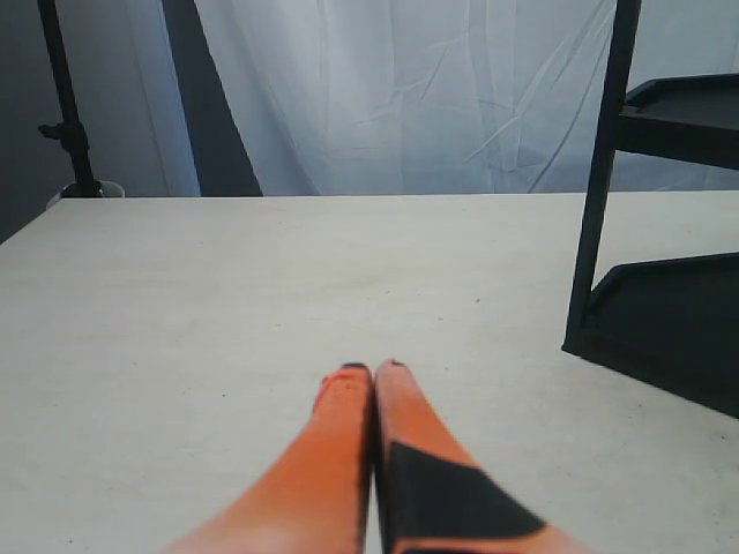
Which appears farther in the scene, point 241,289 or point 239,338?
point 241,289

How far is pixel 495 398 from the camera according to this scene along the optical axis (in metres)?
0.393

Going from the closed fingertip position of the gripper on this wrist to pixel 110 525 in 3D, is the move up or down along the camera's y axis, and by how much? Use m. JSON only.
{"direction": "down", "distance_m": 0.121}

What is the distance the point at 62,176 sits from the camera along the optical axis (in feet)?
3.383

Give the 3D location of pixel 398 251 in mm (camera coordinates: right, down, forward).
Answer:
(33, 0, 589)

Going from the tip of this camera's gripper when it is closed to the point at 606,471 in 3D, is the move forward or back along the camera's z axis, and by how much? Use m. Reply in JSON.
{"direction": "forward", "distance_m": 0.219}

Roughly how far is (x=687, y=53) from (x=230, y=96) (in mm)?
606

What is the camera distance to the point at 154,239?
634mm

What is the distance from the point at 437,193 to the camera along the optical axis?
0.828 metres

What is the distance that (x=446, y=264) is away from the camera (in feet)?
1.826

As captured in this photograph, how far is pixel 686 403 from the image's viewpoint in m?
0.383

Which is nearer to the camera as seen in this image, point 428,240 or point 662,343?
point 662,343

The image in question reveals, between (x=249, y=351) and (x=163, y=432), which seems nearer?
(x=163, y=432)

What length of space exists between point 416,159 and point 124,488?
58.7cm

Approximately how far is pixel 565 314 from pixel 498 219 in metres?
0.186

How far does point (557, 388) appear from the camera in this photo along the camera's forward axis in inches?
15.76

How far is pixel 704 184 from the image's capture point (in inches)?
30.42

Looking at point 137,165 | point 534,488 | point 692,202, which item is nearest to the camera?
point 534,488

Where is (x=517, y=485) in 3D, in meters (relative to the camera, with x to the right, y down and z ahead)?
(0.087, 0.136, 0.333)

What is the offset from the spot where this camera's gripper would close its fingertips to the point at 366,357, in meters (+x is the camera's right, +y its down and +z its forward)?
(-0.002, 0.051, 0.325)

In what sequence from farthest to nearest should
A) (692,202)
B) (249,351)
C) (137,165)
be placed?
(137,165)
(692,202)
(249,351)

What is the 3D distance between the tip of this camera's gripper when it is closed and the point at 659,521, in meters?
0.271

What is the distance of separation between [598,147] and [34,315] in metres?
0.478

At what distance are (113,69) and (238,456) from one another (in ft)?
2.535

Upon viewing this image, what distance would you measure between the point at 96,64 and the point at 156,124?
12.6 centimetres

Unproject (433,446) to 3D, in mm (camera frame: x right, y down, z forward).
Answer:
(10, 29, 84)

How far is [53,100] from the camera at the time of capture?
0.968 meters
